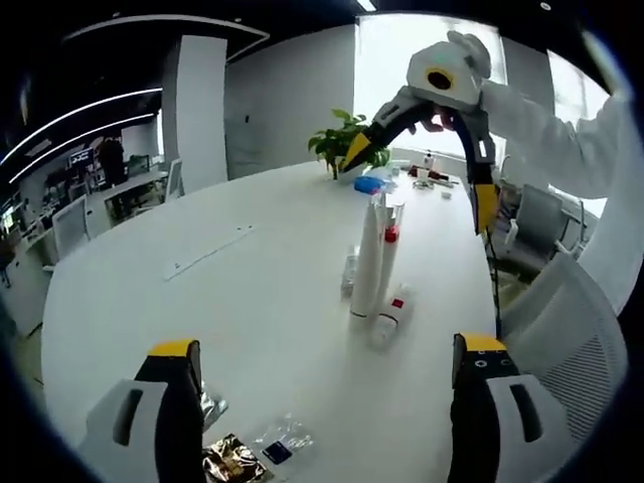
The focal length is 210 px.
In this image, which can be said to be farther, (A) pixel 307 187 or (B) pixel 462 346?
(A) pixel 307 187

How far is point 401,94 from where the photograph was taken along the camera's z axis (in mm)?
190

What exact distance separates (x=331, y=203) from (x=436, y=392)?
2.083 feet

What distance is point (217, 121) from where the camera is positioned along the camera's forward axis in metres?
2.349

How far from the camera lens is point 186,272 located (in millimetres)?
367

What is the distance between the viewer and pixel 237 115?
2995 millimetres

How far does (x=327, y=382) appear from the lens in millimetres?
206

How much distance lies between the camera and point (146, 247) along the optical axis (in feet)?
1.443

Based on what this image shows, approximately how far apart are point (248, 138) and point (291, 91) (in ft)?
3.681

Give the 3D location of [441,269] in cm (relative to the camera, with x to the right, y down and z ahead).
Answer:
(24.4, 6.0, 40.2)

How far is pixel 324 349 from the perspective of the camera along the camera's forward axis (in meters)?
0.248

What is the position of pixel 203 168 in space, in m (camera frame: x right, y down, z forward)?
(-1.680, -0.995, 2.468)

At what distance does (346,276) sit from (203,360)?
25.1cm

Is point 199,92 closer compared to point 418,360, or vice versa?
point 418,360

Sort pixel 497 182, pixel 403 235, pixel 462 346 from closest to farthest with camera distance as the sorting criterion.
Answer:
pixel 462 346
pixel 403 235
pixel 497 182

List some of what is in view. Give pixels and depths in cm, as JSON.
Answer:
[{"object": "white table", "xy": [252, 292], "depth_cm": 33.6}, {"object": "small bottle", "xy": [390, 314], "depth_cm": 26.5}]

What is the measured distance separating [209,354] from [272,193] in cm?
68.5

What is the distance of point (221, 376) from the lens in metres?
0.197
